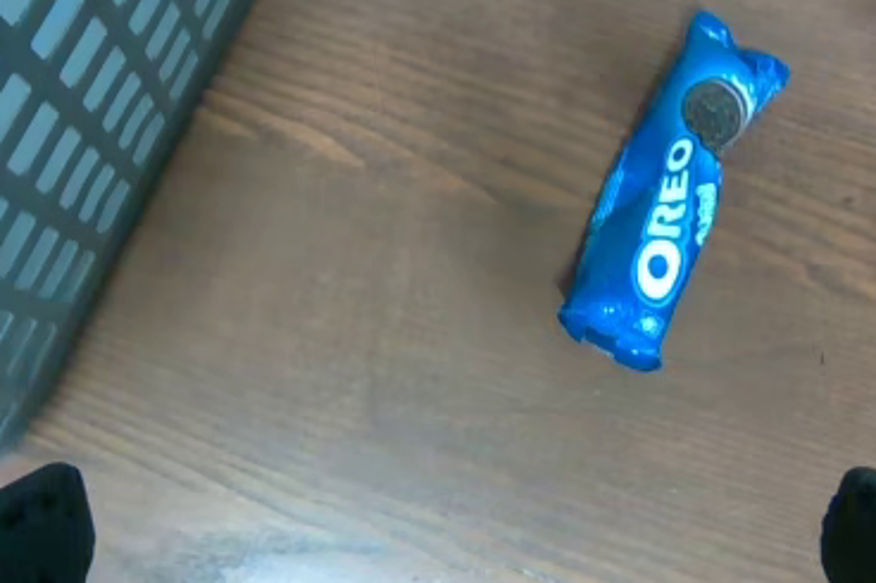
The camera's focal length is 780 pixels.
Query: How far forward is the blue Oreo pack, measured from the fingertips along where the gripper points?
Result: 27.8 cm.
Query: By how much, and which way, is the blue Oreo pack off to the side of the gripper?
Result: 9.8 cm to the right.
